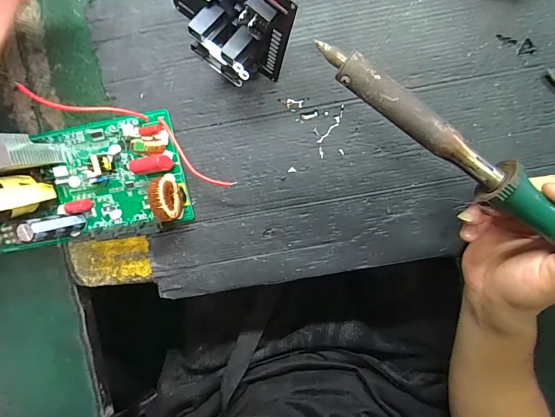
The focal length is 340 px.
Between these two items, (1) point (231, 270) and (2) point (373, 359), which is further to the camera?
(2) point (373, 359)

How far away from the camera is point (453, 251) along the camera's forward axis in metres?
0.29

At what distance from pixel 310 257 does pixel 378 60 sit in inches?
6.93

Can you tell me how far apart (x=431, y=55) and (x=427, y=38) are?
0.01 metres

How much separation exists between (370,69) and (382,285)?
275 millimetres

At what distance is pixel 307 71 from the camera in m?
0.28

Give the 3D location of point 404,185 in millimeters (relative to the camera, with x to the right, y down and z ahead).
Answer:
(111, -20, 286)

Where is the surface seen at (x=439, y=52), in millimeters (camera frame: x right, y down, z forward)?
(132, -126, 264)

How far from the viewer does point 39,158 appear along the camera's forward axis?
306 millimetres

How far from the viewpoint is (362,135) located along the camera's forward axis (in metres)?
0.28

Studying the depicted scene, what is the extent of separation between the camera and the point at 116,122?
0.30 m

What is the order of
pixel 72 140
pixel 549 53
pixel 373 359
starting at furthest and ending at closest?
pixel 373 359, pixel 72 140, pixel 549 53

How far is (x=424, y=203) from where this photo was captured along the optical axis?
0.28 metres

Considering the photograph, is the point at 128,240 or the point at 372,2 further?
the point at 128,240

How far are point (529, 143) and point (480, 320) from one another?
155 mm

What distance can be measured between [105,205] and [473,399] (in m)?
0.40

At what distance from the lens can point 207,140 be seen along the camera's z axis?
30.2 centimetres

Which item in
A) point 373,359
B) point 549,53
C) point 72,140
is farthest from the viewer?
point 373,359

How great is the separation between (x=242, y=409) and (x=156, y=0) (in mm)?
401

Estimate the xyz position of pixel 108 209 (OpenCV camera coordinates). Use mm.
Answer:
(-147, 1, 318)

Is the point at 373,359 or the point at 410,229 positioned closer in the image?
the point at 410,229

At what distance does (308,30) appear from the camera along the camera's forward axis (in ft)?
0.90

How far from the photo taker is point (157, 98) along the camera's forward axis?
30.0 cm
